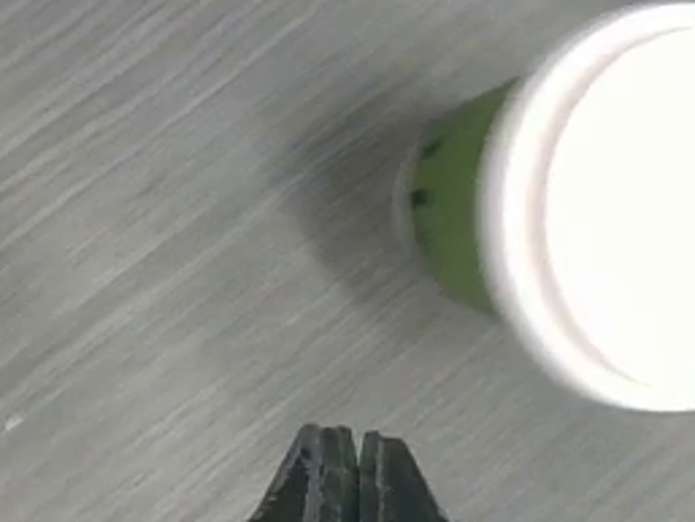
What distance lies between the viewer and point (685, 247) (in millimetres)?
222

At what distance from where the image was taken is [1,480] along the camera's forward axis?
0.307 m

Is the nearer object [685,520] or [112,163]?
[112,163]

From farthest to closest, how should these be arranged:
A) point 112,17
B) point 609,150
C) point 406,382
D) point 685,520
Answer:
point 685,520 > point 406,382 > point 112,17 > point 609,150

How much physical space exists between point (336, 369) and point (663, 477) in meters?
0.126

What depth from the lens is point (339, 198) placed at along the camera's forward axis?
328 mm

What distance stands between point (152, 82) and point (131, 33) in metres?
0.015

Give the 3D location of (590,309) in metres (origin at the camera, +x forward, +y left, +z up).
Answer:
(0.218, -0.050, -0.010)

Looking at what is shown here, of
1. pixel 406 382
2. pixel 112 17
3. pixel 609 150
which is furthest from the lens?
pixel 406 382

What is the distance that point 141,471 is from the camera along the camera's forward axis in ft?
1.040

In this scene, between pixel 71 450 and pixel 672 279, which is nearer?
pixel 672 279

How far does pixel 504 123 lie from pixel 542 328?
4.4 cm

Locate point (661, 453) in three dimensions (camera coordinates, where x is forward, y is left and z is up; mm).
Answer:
(364, -109, -67)

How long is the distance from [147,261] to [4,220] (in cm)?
4.1

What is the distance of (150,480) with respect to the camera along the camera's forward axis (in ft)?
1.043

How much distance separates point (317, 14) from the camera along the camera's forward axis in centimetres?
32.3

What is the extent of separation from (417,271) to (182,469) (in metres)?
0.095

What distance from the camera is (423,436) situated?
0.340 meters

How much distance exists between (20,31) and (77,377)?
3.90 inches

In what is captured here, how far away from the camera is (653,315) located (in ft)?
0.726

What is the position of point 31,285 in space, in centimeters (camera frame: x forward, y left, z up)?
(30.6, 9.0, -0.7)

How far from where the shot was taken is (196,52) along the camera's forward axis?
1.030 ft
